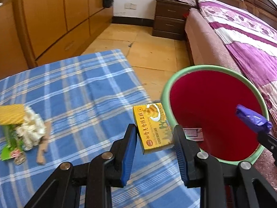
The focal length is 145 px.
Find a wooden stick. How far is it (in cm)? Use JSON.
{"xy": [43, 146], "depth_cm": 16.4}
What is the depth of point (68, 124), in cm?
21.2
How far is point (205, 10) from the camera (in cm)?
139.9
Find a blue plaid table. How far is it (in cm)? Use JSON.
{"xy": [76, 82], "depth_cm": 28.7}
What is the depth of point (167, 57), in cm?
147.7
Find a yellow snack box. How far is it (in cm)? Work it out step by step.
Position in the image: (153, 127)
Edge pixels: (138, 130), (167, 122)
Apparent size = √((167 - 138)² + (130 - 122)²) = 30 px
True size ≈ 2.5 cm
Depth = focal length · true size / apparent size = 145 · 2.5 / 30 = 12.1 cm
